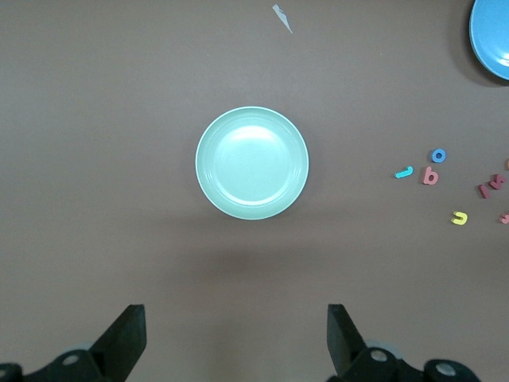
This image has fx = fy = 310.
Shift needed to aim at the green plate at (252, 162), excluding any forward motion? No need to be exact. Answer: Move 2mm to the right and 85mm up.
How far should I advance the hand so its fingertips are level with the green plate at (252, 162)? No need to be exact. Answer: Looks like 402mm.
